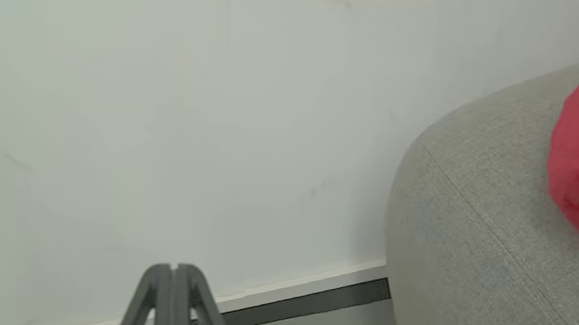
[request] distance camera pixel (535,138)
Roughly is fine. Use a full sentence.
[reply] The distance from the camera to pixel (535,138) is 0.39m.
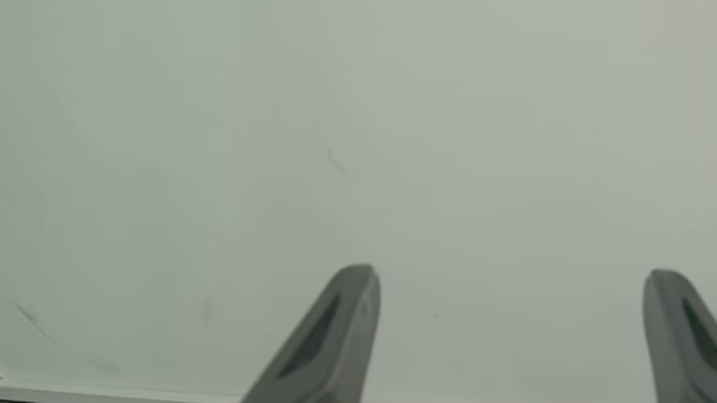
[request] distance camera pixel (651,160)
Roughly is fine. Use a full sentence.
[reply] The distance from the camera to pixel (651,160) is 0.55m.
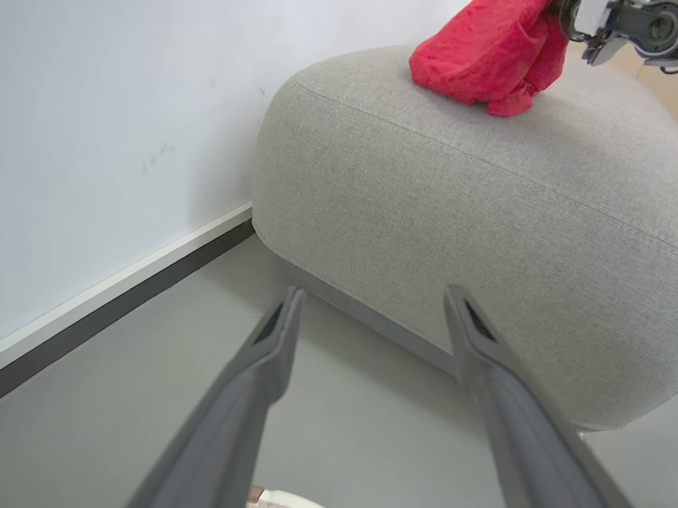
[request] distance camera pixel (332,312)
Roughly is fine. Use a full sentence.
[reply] The distance from the camera to pixel (332,312) is 0.56m.
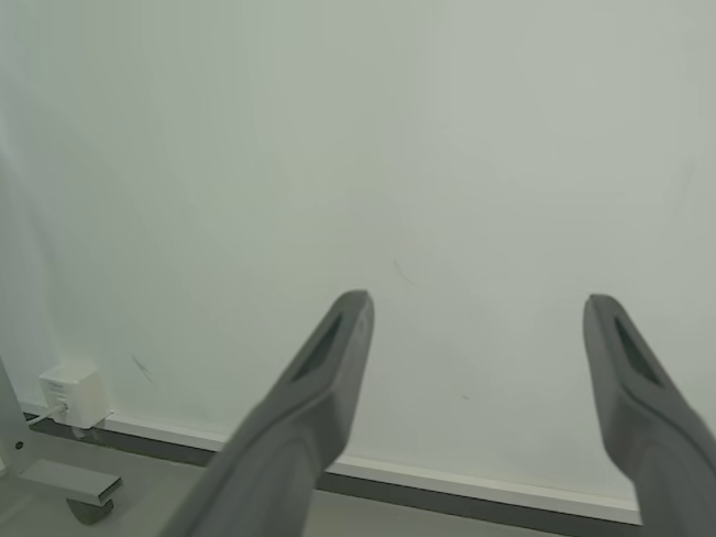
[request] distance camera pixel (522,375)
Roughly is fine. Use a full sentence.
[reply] The distance from the camera to pixel (522,375) is 0.62m.
